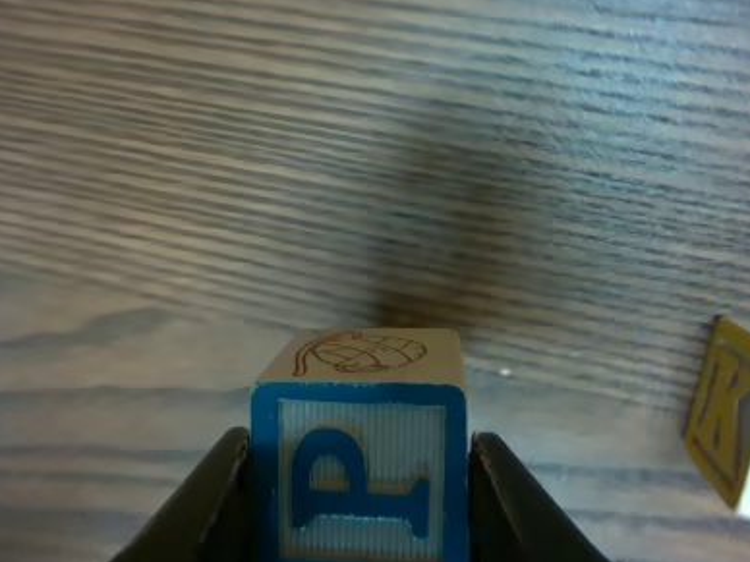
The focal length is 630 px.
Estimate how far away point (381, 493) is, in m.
0.085
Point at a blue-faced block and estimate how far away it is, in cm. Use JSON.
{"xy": [360, 389], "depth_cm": 8.6}
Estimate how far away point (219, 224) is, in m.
0.150
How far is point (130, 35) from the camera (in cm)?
15.0
